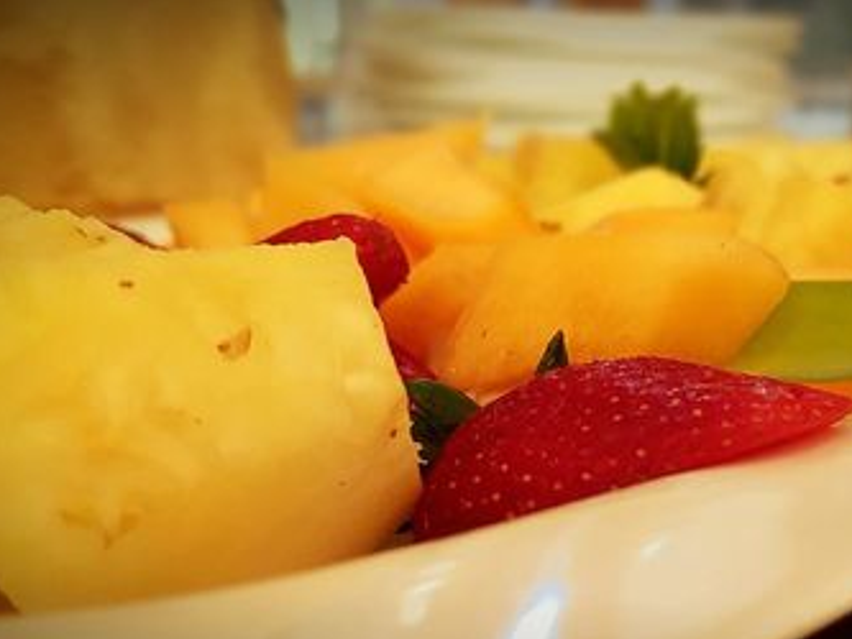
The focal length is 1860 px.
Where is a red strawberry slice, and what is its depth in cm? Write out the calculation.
Position in the image: (610, 435)
Endpoints: (426, 486), (850, 400)
Apparent size = sqrt((850 - 426)^2 + (486 - 400)^2) = 433 px
Actual size ≈ 4.1 cm
Depth = focal length * actual size / apparent size = 1860 * 4.1 / 433 = 17.6 cm
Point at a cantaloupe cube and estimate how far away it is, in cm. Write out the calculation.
Position in the image: (610, 302)
Endpoints: (454, 331), (784, 277)
Apparent size = sqrt((784 - 454)^2 + (331 - 277)^2) = 334 px
Actual size ≈ 3.7 cm
Depth = focal length * actual size / apparent size = 1860 * 3.7 / 334 = 20.6 cm
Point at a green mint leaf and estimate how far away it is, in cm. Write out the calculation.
Position in the image: (653, 131)
Endpoints: (610, 118), (699, 144)
Apparent size = sqrt((699 - 610)^2 + (144 - 118)^2) = 93 px
Actual size ≈ 1.9 cm
Depth = focal length * actual size / apparent size = 1860 * 1.9 / 93 = 38.0 cm
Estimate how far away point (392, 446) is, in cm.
16.9
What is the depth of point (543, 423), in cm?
17.7
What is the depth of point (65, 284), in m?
0.16
